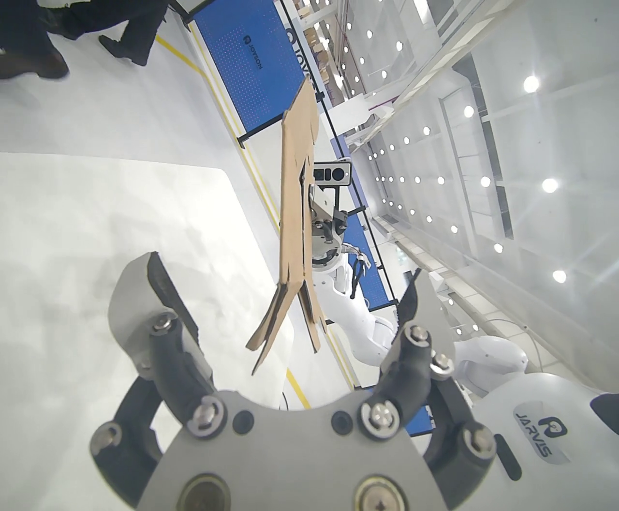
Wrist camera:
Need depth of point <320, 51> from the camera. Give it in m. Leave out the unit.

5.207

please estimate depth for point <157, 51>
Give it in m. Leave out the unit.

1.783

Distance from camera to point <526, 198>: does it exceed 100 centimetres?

Yep.

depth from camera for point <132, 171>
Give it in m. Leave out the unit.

0.355

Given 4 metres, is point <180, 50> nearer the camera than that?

Yep.

